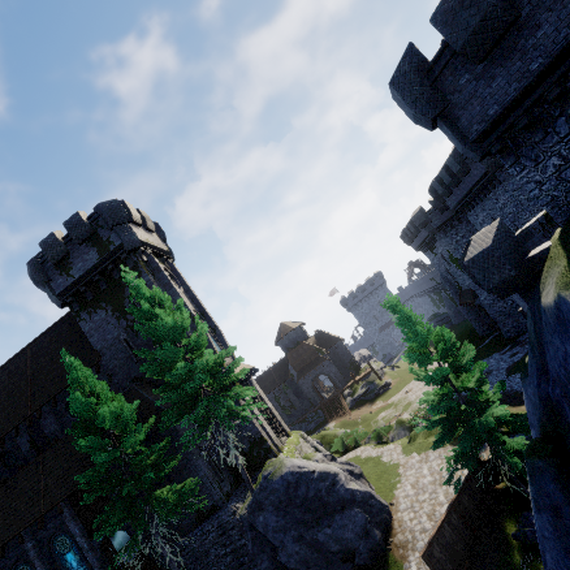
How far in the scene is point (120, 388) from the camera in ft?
85.1

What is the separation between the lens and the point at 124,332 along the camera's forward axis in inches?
1076

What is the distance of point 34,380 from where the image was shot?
28.9 metres

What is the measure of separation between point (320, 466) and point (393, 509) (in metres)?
5.33

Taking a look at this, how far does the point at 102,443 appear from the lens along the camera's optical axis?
19409 mm

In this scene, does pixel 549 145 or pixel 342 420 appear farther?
pixel 342 420

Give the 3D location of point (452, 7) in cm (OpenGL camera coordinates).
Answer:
(424, 705, -1088)

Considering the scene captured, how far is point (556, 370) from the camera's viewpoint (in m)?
11.6

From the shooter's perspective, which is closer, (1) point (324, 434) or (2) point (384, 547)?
(2) point (384, 547)

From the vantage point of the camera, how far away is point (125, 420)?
66.3 feet

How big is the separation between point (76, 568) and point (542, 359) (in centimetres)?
2643

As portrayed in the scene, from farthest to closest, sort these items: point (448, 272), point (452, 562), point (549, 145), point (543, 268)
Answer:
point (448, 272) > point (452, 562) > point (543, 268) > point (549, 145)

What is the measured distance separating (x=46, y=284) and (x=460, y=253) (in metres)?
40.9

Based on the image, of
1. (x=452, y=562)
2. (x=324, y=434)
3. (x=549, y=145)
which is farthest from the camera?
(x=324, y=434)

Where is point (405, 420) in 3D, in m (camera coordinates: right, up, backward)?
(9.75, -11.13, -33.76)

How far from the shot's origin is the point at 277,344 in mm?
70053

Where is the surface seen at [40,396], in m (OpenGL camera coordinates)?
(-16.51, -7.56, -27.65)

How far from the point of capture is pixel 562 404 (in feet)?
38.1

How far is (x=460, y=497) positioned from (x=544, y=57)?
17.5 metres

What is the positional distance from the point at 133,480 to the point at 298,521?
8207 mm

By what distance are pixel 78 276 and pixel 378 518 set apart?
23.3 metres

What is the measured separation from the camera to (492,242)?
44.7 feet

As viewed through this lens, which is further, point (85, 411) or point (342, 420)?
point (342, 420)
